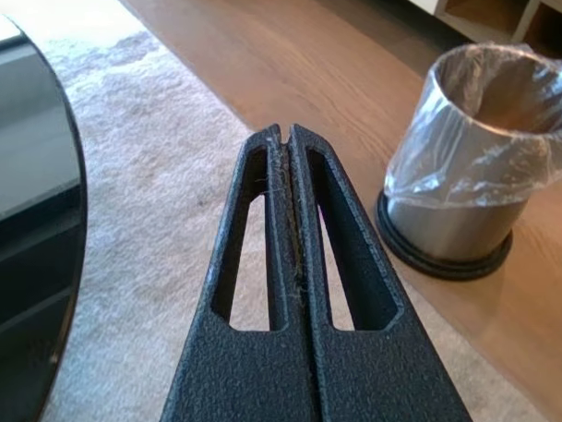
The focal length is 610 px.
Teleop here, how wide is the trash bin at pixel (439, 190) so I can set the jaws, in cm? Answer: around 18.0 cm
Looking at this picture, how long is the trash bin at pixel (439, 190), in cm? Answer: around 35.7 cm
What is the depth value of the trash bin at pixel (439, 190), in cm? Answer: around 78.5 cm
